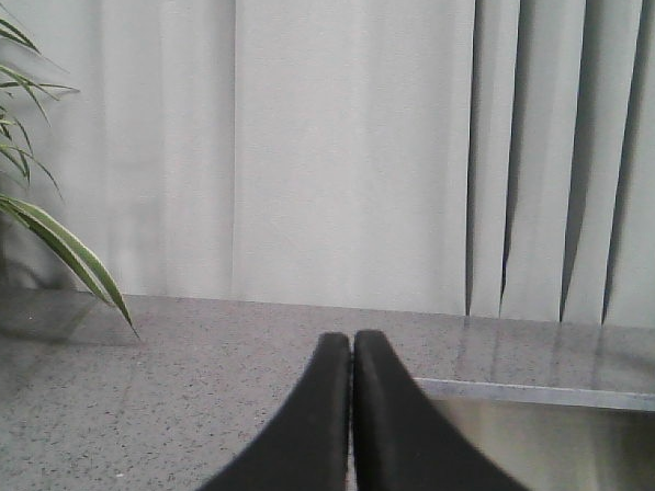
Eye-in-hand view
What distance separates the counter at pixel (148, 370) from the camera (cm)? 44.9 cm
Where along the depth axis is the point at (477, 113), counting from the camera (cm)? 58.6 cm
Give the depth of the point at (57, 183) relative to the camera. Measure in cm. 61.4 cm
Let me check the distance from the point at (230, 400) to the counter at pixel (148, 370). Measure in cm. 8.5 cm
